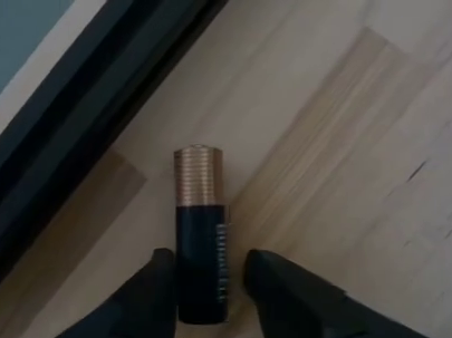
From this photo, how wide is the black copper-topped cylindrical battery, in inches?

Around 0.5 inches

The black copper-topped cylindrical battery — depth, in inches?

Around 3.7 inches

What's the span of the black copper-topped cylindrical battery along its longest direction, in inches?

Around 1.8 inches

